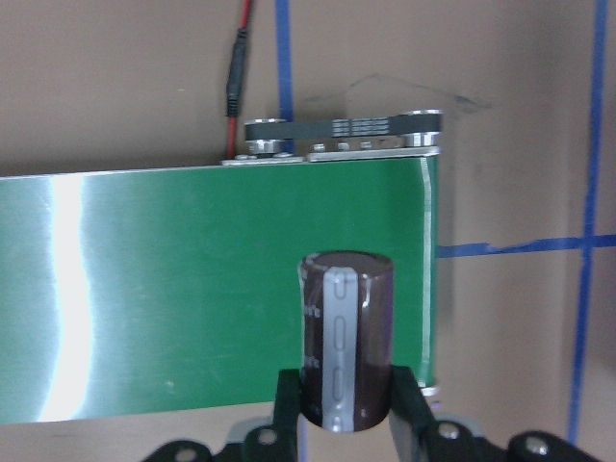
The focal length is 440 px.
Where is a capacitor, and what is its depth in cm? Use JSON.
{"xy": [347, 286], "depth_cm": 13.2}
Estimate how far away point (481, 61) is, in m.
0.327
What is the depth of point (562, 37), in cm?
32.9
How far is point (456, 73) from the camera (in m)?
0.327
